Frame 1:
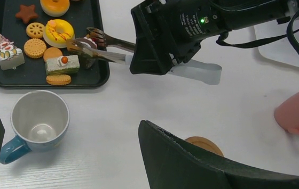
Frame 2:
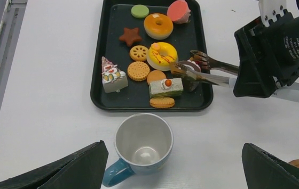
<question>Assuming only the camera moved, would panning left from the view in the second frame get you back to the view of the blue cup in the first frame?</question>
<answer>No.</answer>
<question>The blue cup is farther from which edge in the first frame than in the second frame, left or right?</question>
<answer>Right.</answer>
